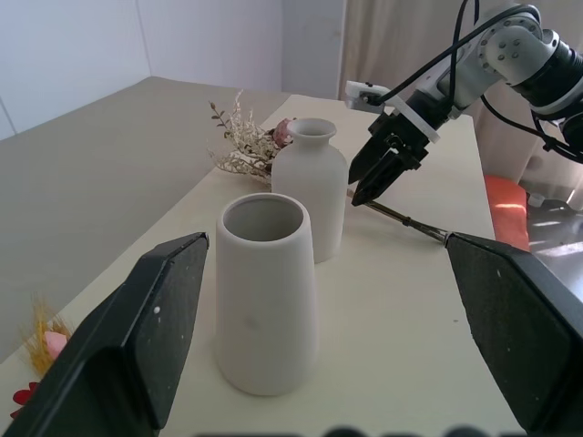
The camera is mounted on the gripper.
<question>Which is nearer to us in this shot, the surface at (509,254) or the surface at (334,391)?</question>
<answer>In this photo, of the surface at (509,254) and the surface at (334,391), the one closer to the camera is the surface at (509,254).</answer>
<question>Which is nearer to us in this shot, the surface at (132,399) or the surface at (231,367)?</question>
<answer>In this photo, of the surface at (132,399) and the surface at (231,367), the one closer to the camera is the surface at (132,399).</answer>
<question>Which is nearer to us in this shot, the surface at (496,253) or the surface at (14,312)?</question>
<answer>In this photo, of the surface at (496,253) and the surface at (14,312), the one closer to the camera is the surface at (496,253).</answer>
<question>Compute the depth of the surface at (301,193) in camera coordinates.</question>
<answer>In this image, the depth of the surface at (301,193) is roughly 32.9 cm.</answer>
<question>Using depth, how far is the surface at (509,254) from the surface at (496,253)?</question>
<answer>As the crow flies, the surface at (509,254) to the surface at (496,253) is 0.3 cm.</answer>
